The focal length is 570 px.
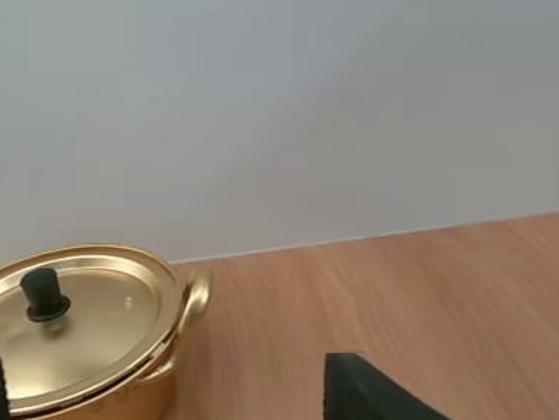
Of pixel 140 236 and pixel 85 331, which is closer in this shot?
pixel 85 331

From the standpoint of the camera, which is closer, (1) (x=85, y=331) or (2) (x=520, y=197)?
(1) (x=85, y=331)

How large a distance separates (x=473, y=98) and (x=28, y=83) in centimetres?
36.4

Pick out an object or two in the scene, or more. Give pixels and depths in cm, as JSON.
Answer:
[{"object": "gold pot", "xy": [48, 375], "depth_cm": 29.3}]

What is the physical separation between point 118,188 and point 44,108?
91mm

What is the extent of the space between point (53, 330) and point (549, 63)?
434 millimetres

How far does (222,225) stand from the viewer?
1.697 ft

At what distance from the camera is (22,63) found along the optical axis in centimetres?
43.0

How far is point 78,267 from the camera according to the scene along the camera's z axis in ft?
1.290

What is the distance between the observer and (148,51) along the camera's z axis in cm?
44.1

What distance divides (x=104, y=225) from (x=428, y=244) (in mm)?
292

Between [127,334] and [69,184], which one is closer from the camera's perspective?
[127,334]

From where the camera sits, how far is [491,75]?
0.486 m

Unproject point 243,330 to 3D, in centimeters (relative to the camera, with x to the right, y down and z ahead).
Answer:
(-2.9, 9.3, 43.5)

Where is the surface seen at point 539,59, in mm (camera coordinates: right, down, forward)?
(209, -122, 485)

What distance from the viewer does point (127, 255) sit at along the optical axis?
391 millimetres

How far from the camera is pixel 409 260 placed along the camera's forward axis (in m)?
0.502

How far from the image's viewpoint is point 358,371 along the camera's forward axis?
0.336ft
